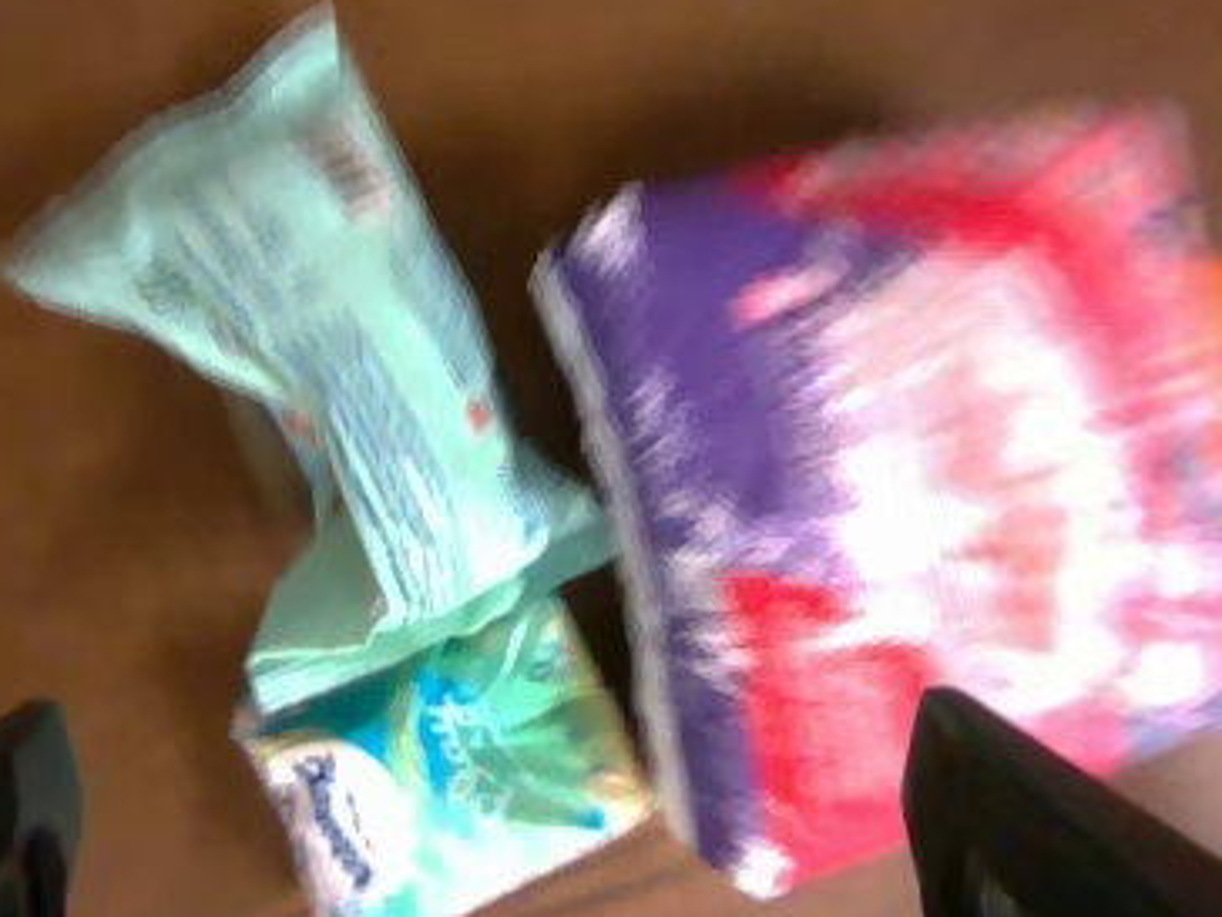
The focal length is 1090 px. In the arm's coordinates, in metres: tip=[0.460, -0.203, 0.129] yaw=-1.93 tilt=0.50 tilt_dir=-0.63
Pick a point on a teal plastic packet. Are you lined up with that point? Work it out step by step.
Teal plastic packet: pixel (448, 774)
Spot straight below the gripper: (416, 579)
Gap right in the image ≈ 0.006 m
Gap up in the image ≈ -0.037 m
Image right, in the arm's axes = (cos(yaw), sin(yaw)) = (cos(-1.93), sin(-1.93)) = (-0.352, -0.936)
Image up, in the arm's axes = (-sin(yaw), cos(yaw)) = (0.936, -0.352)
Move = gap right * image right + gap up * image up = 0.006 * (-0.352, -0.936) + (-0.037) * (0.936, -0.352) = (-0.037, 0.007) m
Goal = tip + move = (0.460, -0.203) + (-0.037, 0.007) = (0.423, -0.196) m
Distance to move = sqrt((-0.037)^2 + 0.007^2) = 0.038 m
Lined up (within 0.02 m)? 0.038 >= 0.02, so no
